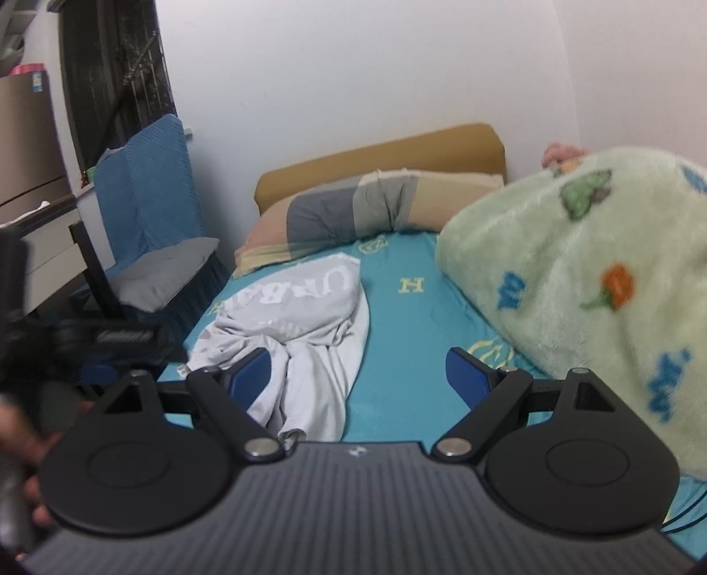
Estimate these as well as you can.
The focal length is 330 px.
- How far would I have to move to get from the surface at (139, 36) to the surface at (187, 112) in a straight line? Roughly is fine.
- about 63 centimeters
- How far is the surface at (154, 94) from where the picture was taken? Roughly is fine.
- about 114 centimeters
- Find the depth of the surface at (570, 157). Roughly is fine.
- about 65 centimeters
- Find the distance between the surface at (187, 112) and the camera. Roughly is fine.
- about 108 centimeters
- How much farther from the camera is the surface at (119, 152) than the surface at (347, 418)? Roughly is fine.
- about 76 centimeters
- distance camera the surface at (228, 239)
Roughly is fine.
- about 130 centimeters
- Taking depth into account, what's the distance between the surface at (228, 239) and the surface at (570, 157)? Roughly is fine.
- about 126 centimeters
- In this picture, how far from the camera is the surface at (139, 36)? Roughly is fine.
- about 100 centimeters
